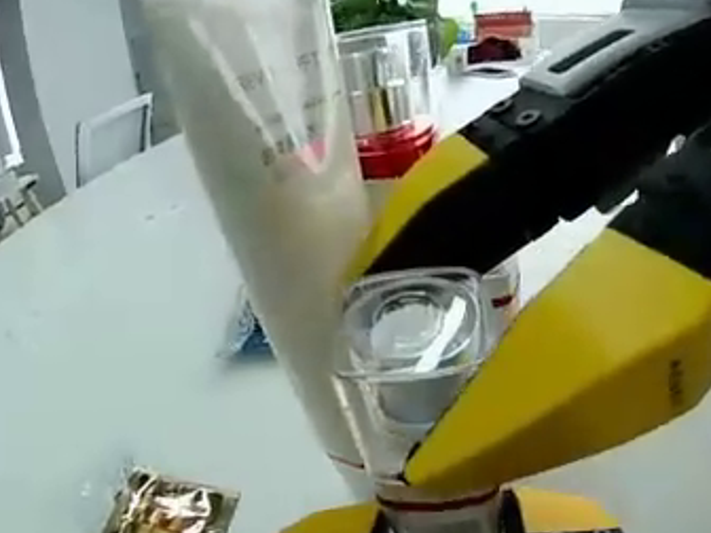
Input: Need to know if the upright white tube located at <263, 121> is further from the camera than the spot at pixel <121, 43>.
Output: No
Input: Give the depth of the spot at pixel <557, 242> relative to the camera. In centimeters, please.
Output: Roughly 30.3 centimeters from the viewpoint.
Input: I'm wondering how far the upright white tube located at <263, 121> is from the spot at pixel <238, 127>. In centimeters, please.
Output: My estimate is 0.7 centimeters.
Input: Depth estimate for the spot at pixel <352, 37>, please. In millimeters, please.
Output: Roughly 124 millimeters from the viewpoint.
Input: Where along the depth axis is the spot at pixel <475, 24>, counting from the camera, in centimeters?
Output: It's roughly 139.2 centimeters from the lens.
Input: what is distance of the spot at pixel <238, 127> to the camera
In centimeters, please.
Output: 8.8 centimeters or so.
